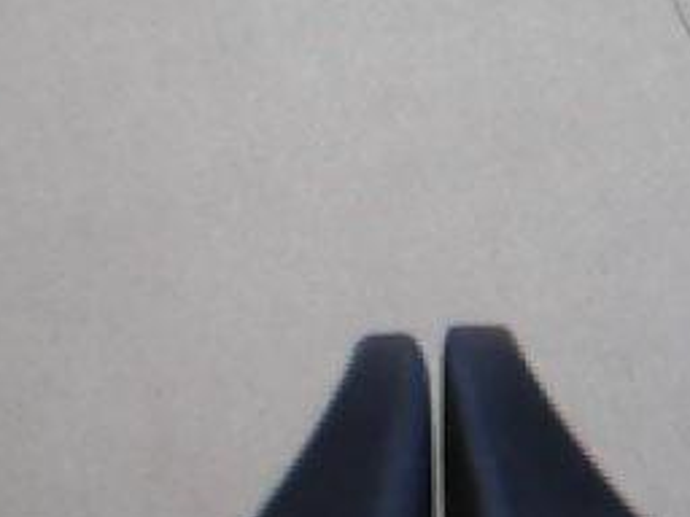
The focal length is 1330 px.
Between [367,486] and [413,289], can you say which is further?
[413,289]

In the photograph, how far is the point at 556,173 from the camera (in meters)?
0.311

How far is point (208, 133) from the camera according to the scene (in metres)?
0.316

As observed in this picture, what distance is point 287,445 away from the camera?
28.7cm

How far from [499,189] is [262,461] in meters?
0.081

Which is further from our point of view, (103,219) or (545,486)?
(103,219)

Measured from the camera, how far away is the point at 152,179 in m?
0.312

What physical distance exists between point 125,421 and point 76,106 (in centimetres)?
7.8

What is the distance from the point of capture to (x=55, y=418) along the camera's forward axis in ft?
0.949

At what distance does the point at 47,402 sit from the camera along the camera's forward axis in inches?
11.46

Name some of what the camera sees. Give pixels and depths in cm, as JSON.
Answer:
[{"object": "creased panel", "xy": [273, 39], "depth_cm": 32.7}]

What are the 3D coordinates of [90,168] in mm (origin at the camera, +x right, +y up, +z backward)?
(-59, 21, -313)

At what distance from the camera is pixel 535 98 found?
319 mm

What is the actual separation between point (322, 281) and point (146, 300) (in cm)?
3.8

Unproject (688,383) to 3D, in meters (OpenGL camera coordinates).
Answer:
(0.074, -0.027, -0.290)

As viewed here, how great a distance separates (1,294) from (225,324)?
49 millimetres

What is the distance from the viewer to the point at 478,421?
0.101m
